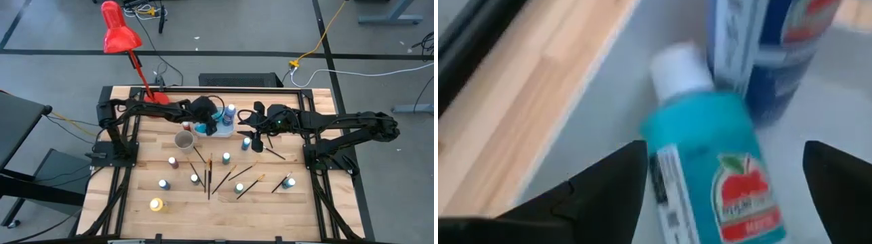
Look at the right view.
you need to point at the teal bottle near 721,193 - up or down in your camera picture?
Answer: Down.
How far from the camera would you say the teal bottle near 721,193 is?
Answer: 4.5 inches.
